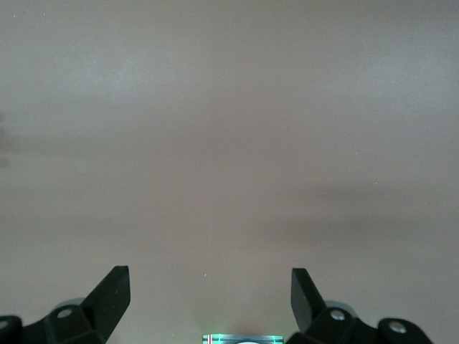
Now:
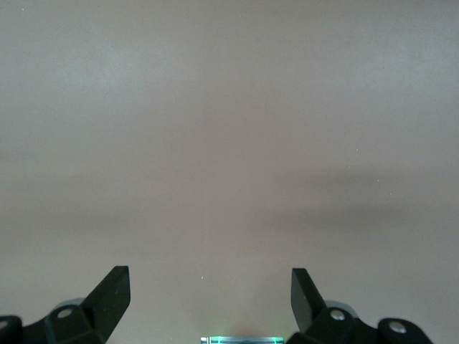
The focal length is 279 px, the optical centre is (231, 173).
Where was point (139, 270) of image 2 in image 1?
[143, 268]
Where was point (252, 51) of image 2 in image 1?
[259, 57]
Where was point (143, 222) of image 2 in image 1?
[149, 219]
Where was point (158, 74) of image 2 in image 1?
[170, 77]
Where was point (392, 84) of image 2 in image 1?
[391, 91]
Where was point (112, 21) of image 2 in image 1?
[128, 27]
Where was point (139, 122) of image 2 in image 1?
[149, 122]
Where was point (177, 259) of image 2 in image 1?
[181, 256]
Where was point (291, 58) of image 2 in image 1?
[296, 65]
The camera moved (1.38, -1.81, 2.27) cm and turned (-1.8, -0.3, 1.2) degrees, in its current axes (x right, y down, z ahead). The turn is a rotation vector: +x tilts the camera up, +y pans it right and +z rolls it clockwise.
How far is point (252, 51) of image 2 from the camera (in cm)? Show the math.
Match in image 1: (259, 57)
Lens distortion: small
Corrected for the turn = (259, 57) rotated by (1.8, 0.3, -1.2) degrees = (258, 46)
Shift in x = 258 - 252 = 6 px, too small to triangulate
Depth by eye: about 51.0 cm
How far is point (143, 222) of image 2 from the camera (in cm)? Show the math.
Match in image 1: (149, 219)
Lens distortion: small
Corrected for the turn = (149, 219) rotated by (1.8, 0.3, -1.2) degrees = (152, 212)
Shift in y = 212 - 222 = -10 px
Pixels from centre = 212 - 173 = 39 px
Depth = (focal length * move down - pixels from centre * move ahead) / shift = (279 * (-1.81) - 39 * 2.27) / (-10) = (-504.99 - 88.53) / (-10) = -593.52 / (-10) = 59.4 cm
